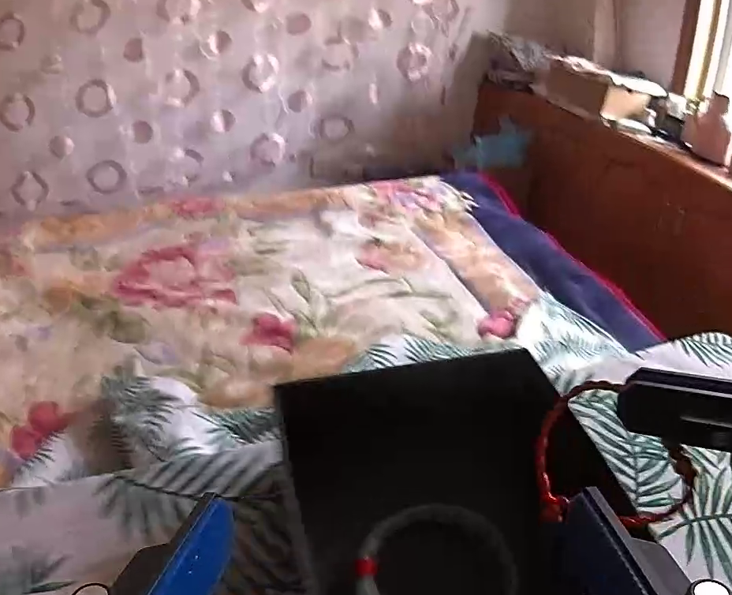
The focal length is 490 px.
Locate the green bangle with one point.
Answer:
(436, 578)

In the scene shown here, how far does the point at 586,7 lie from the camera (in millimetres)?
1646

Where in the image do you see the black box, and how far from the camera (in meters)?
(402, 413), 0.220 meters

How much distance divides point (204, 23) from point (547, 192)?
1440 millimetres

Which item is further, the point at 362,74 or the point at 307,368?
the point at 362,74

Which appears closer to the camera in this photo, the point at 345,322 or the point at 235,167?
the point at 345,322

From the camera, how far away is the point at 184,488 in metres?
0.219

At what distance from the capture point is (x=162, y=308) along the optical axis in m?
0.825

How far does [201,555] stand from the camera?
9.0cm

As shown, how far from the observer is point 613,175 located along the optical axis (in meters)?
1.437

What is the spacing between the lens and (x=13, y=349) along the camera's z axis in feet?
2.230

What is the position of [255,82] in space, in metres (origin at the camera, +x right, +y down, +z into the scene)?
(-0.433, -0.841, 1.721)

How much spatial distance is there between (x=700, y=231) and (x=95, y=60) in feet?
6.803

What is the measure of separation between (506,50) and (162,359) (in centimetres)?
187.8

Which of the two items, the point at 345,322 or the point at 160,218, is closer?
the point at 345,322

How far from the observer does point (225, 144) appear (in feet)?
5.942

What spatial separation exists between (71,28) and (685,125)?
7.200 ft

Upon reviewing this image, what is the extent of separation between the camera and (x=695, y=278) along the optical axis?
1192 mm

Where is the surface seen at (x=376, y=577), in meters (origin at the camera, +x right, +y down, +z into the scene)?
(0.003, 0.116, 0.178)
